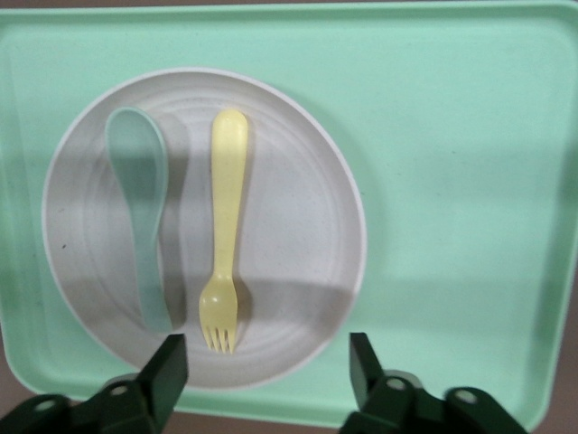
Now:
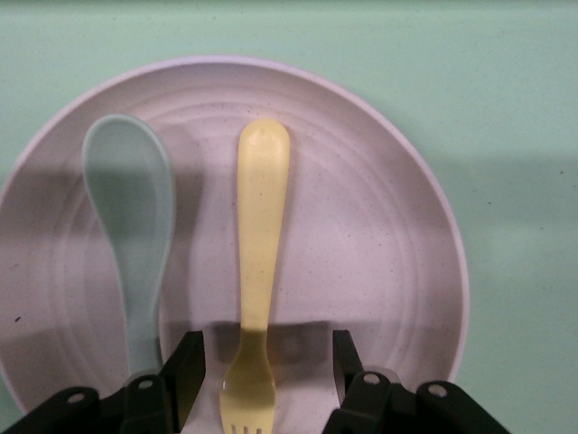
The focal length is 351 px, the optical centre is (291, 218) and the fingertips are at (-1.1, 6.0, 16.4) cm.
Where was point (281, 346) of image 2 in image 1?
[243, 273]
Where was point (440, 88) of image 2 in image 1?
[361, 86]
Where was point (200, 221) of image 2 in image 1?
[187, 183]
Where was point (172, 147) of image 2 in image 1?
[167, 129]
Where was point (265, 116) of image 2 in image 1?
[230, 107]
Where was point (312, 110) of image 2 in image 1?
[262, 104]
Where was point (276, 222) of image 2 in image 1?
[238, 185]
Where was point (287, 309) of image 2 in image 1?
[248, 247]
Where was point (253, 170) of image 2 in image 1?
[221, 146]
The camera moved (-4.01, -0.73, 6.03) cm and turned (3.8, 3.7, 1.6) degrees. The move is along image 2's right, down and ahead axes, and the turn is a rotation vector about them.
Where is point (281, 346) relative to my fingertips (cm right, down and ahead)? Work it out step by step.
In image 1: (243, 273)
Lens distortion: small
Without the rotation = (243, 273) rotated by (-3.8, -3.7, -1.6) degrees = (221, 300)
Parallax in x = 221 - 281 = -60 px
Pixels from centre = 221 - 291 = -70 px
Depth = (focal length × move right - pixels from centre × move ahead) / parallax = (351 × (-4.01) - (-70) × 6.03) / (-60) = (-1407.51 - (-422.1)) / (-60) = -985.41 / (-60) = 16.4 cm
Right of the camera = (x - centre x) × depth / focal length = (281 - 291) × 16.4 / 351 = -0.5 cm
Down from the camera = (y - centre y) × depth / focal length = (346 - 218) × 16.4 / 351 = 6.0 cm
Offset = (right, down, depth) - fingertips = (-0.5, 6.0, 16.4) - (-1.1, 6.0, 16.4) = (0.6, 0.0, 0.0) cm
Is that point where the fingertips would close? yes
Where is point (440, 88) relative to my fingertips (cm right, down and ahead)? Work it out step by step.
In image 1: (361, 86)
Lens distortion: small
Without the rotation = (361, 86) rotated by (-3.8, -3.7, -1.6) degrees = (333, 112)
Parallax in x = 333 - 440 = -107 px
Pixels from centre = 333 - 291 = 42 px
Depth = (focal length × move right - pixels from centre × move ahead) / parallax = (351 × (-4.01) - 42 × 6.03) / (-107) = (-1407.51 - 253.26) / (-107) = -1660.77 / (-107) = 15.5 cm
Right of the camera = (x - centre x) × depth / focal length = (440 - 291) × 15.5 / 351 = 6.6 cm
Down from the camera = (y - centre y) × depth / focal length = (88 - 218) × 15.5 / 351 = -5.7 cm
Offset = (right, down, depth) - fingertips = (6.6, -5.7, 15.5) - (-1.1, 6.0, 16.4) = (7.7, -11.7, -0.9) cm
Is that point where the fingertips would close? no
